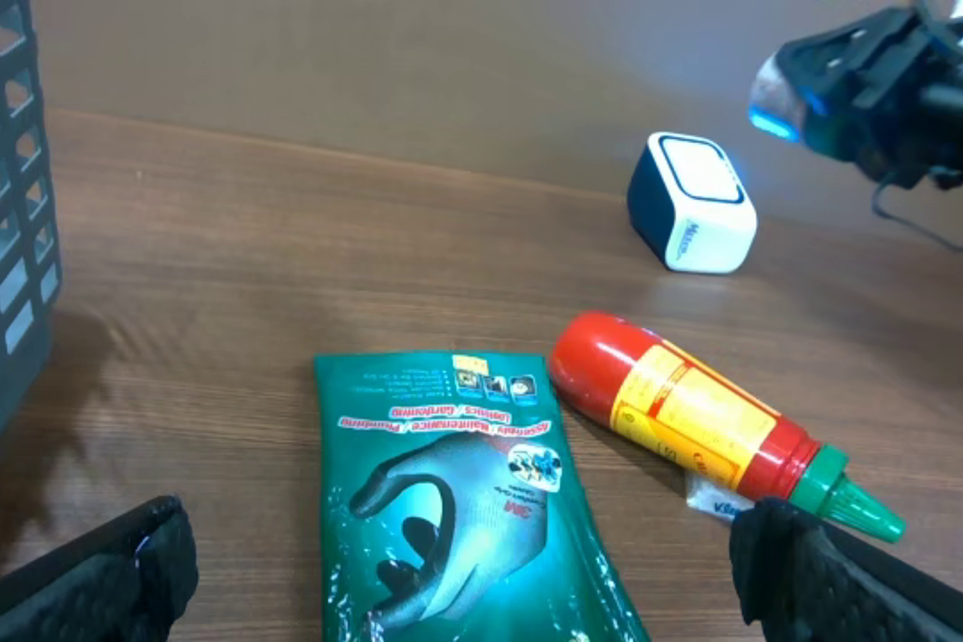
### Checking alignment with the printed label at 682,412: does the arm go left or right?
right

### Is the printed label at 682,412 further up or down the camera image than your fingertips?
up

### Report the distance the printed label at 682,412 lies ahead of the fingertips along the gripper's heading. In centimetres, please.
17.6

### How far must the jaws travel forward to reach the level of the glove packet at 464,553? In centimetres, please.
10.7

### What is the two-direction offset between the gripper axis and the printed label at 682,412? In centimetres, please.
right by 10.7, down by 10.0

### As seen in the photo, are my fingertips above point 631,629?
yes

